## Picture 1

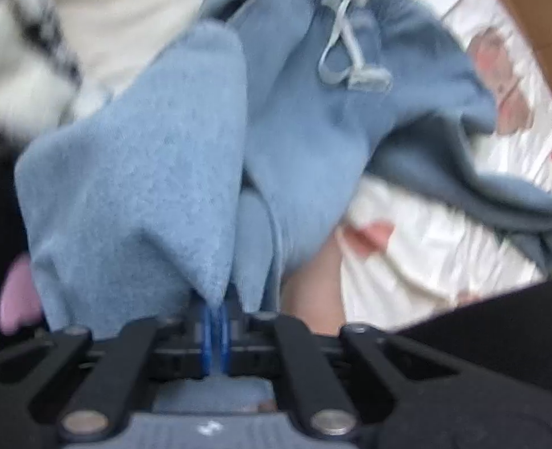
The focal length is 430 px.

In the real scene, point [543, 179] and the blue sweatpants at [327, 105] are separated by 55 cm, point to point.
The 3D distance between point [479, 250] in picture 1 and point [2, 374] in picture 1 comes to 66 cm.
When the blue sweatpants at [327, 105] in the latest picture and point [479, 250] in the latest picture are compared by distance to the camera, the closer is the blue sweatpants at [327, 105] in the latest picture.
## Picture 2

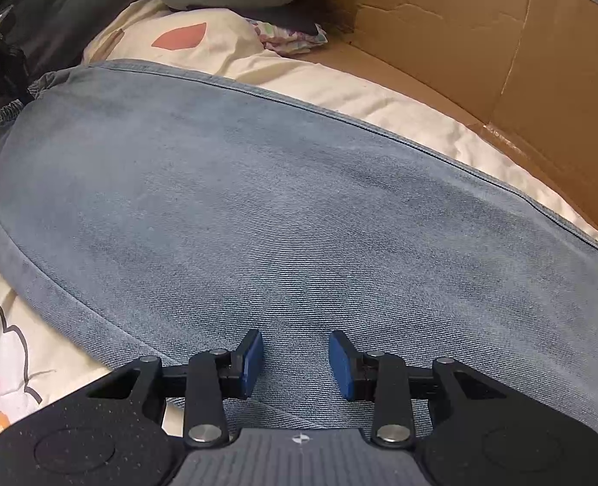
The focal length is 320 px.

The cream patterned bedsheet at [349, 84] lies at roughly 33 cm from the camera.
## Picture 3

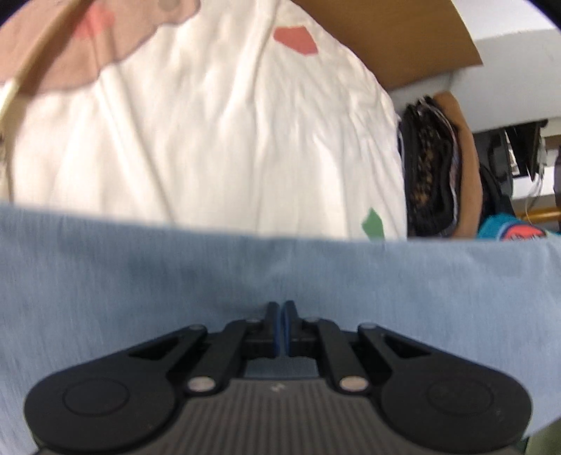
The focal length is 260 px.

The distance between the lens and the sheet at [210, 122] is 15 cm.
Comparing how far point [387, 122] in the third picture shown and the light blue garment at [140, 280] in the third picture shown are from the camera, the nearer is the light blue garment at [140, 280] in the third picture shown.
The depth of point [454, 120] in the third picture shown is 32 cm.
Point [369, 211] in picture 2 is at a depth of 21 cm.
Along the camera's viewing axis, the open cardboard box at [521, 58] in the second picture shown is 26 cm out.
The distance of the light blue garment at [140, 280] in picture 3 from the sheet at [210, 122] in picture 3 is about 11 cm.
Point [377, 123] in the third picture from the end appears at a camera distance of 48 cm.
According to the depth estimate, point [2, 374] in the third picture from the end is 7 cm from the camera.
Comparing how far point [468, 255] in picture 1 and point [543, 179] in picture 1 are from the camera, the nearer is point [468, 255] in picture 1.
